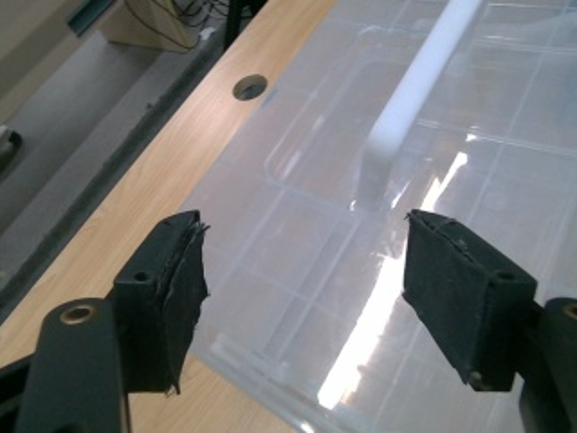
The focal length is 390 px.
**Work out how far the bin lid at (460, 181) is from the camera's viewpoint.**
0.375 metres

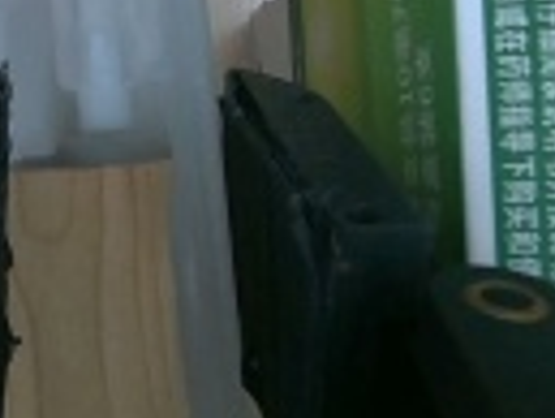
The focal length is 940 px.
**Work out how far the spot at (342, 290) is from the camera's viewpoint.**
0.075 metres

